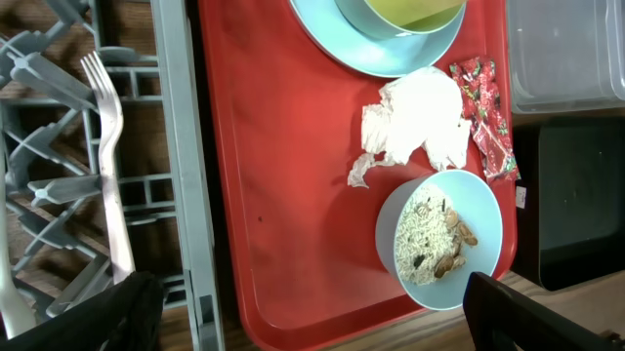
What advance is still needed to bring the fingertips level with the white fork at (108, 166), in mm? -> 95 mm
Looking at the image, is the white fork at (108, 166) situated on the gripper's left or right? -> Left
